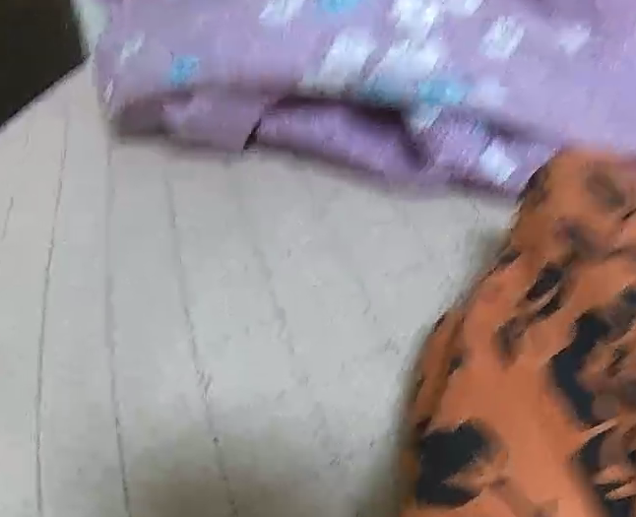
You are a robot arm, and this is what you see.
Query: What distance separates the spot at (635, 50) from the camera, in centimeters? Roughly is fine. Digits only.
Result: 32
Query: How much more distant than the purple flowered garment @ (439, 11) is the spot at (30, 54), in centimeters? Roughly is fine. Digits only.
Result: 55
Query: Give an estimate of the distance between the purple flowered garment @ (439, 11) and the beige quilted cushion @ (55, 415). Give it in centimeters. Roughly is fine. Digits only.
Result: 25
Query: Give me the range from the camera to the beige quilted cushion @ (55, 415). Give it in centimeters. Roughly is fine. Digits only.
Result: 21
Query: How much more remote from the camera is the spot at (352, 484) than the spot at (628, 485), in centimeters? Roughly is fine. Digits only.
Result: 5
